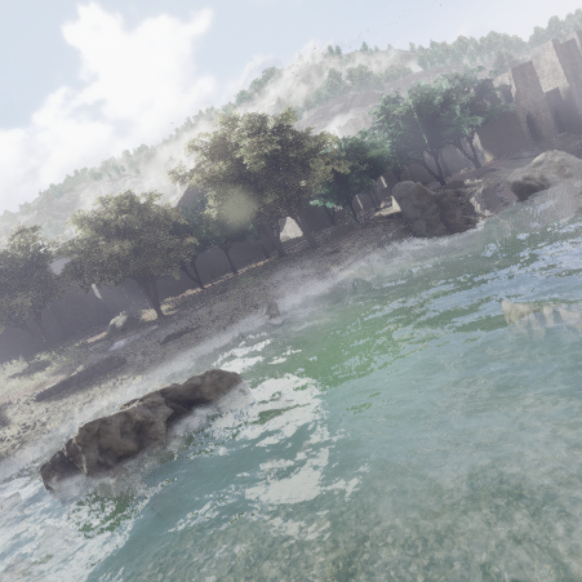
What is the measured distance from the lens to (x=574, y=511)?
7.29 meters

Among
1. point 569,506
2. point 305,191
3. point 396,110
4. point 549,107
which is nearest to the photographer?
point 569,506

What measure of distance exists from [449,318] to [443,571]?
10511 millimetres

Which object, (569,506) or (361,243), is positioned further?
(361,243)

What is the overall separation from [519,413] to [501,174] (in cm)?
4182

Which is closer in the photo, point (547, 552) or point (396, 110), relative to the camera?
point (547, 552)

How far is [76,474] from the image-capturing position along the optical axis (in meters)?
11.4

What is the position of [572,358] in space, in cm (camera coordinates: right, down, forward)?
(694, 158, 1105)

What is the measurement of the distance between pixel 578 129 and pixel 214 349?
6013 cm

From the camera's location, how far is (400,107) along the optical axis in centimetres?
4241

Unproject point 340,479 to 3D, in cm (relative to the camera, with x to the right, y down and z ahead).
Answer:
(100, 397, 950)

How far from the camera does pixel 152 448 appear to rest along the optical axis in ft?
36.9

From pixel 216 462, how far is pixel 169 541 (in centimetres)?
273

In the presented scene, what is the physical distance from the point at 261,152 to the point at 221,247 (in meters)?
11.3

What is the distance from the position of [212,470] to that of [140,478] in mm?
1935

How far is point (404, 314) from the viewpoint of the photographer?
18009 mm

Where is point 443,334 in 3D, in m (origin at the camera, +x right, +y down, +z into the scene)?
(5.15, 1.40, 14.83)

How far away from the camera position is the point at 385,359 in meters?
14.6

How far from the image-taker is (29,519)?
1207 centimetres

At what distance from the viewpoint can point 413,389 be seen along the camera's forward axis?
1221cm

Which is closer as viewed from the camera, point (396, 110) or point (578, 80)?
point (396, 110)

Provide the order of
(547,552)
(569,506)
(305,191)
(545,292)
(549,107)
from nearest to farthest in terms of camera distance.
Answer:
(547,552), (569,506), (545,292), (305,191), (549,107)

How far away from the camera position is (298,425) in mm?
12409
